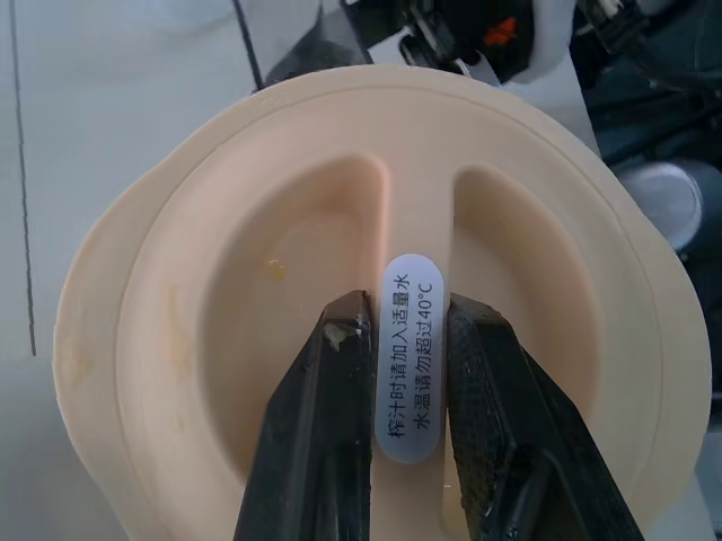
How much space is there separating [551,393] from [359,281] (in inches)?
2.22

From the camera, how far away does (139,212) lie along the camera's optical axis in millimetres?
100

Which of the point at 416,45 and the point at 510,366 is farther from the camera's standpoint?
the point at 416,45

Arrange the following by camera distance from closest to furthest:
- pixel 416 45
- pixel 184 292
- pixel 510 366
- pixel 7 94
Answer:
pixel 510 366 → pixel 184 292 → pixel 416 45 → pixel 7 94

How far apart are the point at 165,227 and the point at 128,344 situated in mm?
26

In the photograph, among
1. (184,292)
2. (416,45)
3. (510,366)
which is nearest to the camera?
(510,366)

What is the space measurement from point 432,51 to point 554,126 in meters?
0.077

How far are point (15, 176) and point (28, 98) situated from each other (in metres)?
0.055

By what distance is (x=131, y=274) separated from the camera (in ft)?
0.312

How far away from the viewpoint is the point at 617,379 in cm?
10.0

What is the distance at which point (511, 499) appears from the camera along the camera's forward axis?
62 millimetres

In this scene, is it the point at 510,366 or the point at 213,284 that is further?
the point at 213,284

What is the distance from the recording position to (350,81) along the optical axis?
0.110m

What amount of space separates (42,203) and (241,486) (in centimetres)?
27.4

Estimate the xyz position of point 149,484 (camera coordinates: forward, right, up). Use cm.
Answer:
(8.8, -4.3, -4.3)

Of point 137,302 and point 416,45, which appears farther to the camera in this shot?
point 416,45

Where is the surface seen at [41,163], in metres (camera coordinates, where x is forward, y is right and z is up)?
(0.282, -0.206, 0.070)

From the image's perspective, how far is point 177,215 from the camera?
0.099 m

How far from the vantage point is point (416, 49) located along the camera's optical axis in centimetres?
17.9

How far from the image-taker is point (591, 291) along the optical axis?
0.344 ft

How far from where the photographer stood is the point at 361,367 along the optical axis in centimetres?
6.9

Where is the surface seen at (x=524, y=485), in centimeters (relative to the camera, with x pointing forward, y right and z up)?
(6.1, 2.3, -3.0)

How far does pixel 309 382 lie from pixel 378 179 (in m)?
0.053
